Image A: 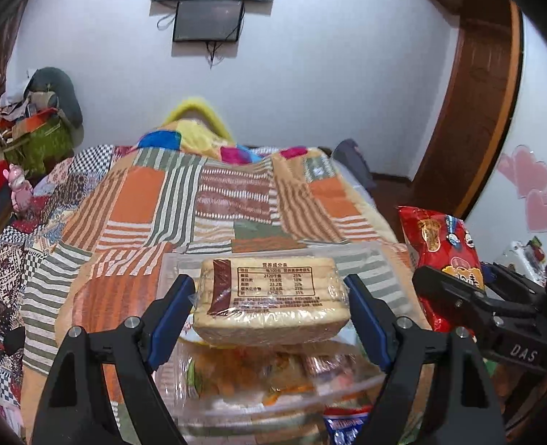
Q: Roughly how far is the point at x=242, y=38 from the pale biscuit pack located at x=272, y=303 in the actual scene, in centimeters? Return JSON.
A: {"answer_cm": 148.4}
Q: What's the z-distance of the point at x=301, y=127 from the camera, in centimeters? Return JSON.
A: {"answer_cm": 151.6}
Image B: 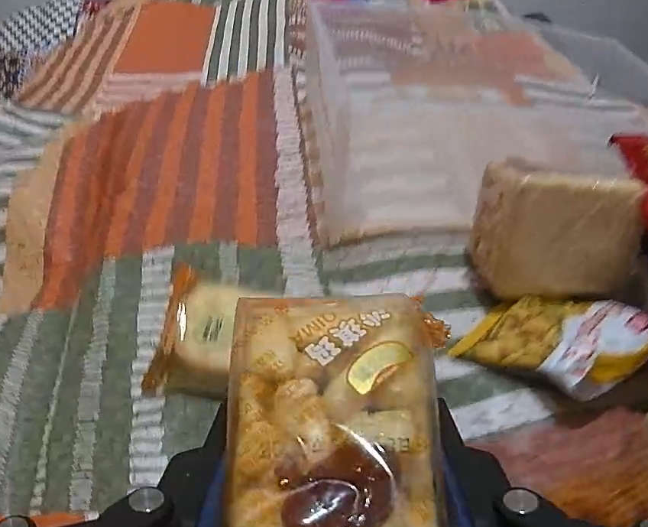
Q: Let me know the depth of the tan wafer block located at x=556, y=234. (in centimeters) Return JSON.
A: {"answer_cm": 17.5}
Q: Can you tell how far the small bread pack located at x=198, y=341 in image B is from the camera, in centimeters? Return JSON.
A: {"answer_cm": 16.7}
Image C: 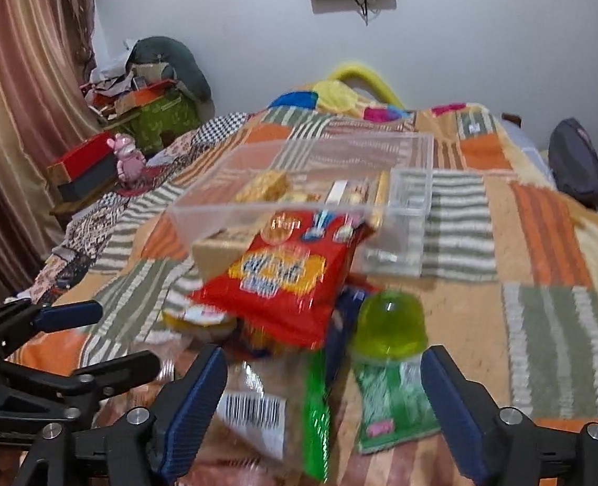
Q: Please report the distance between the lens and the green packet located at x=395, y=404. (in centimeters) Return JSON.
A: {"answer_cm": 15.6}
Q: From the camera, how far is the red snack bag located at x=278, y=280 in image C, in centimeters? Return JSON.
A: {"answer_cm": 19.0}
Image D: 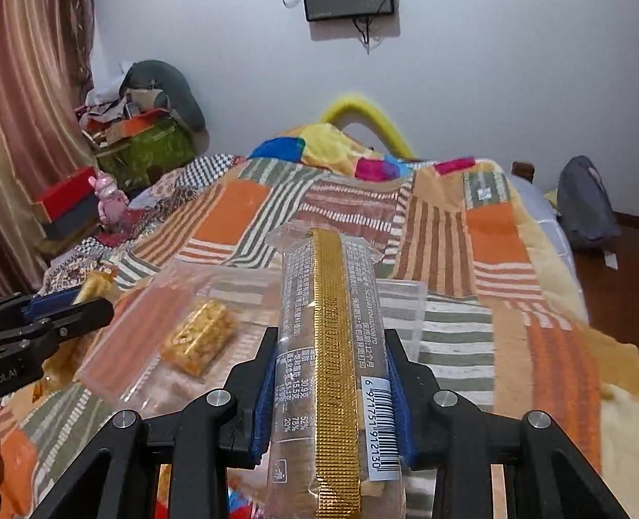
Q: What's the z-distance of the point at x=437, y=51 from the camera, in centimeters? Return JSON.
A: {"answer_cm": 111.9}
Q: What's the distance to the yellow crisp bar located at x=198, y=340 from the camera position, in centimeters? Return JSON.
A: {"answer_cm": 27.0}
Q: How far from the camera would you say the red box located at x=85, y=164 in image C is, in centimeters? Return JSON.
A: {"answer_cm": 103.7}
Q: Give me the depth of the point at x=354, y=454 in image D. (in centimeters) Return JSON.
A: {"answer_cm": 7.3}
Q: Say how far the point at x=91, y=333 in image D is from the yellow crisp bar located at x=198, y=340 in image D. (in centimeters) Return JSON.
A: {"answer_cm": 12.7}
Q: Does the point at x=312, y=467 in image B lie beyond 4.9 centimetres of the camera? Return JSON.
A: {"answer": true}
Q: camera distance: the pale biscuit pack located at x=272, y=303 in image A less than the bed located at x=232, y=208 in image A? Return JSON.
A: {"answer": true}
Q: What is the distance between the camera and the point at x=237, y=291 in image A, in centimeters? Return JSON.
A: {"answer_cm": 9.2}
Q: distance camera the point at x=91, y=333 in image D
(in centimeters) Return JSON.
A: {"answer_cm": 14.9}
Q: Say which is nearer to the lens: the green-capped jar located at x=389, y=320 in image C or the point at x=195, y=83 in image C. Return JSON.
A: {"answer": "green-capped jar located at x=389, y=320 in image C"}
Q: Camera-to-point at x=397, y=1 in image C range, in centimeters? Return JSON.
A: {"answer_cm": 118.0}
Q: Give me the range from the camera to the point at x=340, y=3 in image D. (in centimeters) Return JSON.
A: {"answer_cm": 103.5}
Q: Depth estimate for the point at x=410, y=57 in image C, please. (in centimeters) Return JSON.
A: {"answer_cm": 135.2}
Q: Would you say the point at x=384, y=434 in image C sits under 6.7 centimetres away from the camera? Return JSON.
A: {"answer": false}
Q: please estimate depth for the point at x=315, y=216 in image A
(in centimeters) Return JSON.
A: {"answer_cm": 53.8}
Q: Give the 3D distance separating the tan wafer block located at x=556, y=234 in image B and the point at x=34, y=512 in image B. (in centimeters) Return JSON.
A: {"answer_cm": 25.0}
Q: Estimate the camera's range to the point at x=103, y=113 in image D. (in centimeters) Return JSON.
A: {"answer_cm": 138.5}
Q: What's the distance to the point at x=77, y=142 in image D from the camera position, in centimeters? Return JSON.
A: {"answer_cm": 135.5}
